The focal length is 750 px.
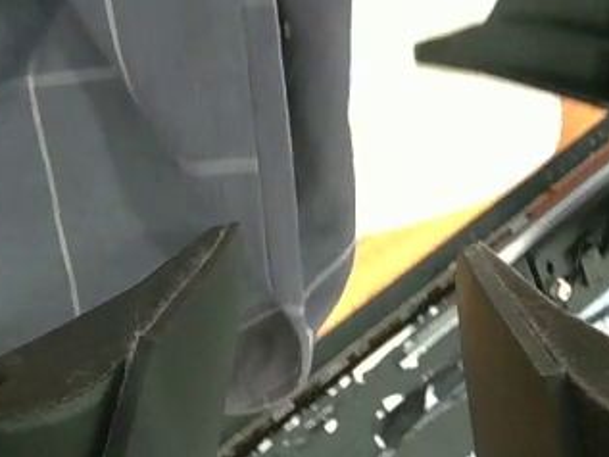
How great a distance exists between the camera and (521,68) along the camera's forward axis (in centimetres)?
27.1

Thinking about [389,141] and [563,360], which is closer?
[563,360]

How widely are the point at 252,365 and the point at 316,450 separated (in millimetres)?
238

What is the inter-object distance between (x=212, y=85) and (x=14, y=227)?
86 millimetres

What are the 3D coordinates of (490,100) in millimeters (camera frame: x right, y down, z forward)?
(74, -51, 291)

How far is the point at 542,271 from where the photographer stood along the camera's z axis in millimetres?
502

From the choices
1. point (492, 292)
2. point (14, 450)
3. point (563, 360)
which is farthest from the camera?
point (492, 292)

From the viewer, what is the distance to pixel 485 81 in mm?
286

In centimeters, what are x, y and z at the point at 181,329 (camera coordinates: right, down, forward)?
(-1.6, 1.3, 10.1)

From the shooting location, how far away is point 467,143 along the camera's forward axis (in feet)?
0.972

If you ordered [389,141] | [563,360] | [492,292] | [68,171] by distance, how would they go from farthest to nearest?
[389,141] > [68,171] > [492,292] > [563,360]

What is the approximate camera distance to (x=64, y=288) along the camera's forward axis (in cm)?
25.7

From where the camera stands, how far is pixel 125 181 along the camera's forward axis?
247mm

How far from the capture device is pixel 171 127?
0.206m

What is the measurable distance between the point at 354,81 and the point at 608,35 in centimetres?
9.1

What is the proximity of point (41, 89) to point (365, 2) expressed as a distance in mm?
108

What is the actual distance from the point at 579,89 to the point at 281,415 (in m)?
0.265

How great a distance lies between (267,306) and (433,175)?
4.23 inches

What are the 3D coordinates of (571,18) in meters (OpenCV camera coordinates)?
(0.095, -0.075, 0.256)

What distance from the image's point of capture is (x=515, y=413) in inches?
3.74

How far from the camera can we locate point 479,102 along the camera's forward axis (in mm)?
291

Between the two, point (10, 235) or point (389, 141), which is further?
point (389, 141)

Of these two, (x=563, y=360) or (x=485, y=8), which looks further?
(x=485, y=8)
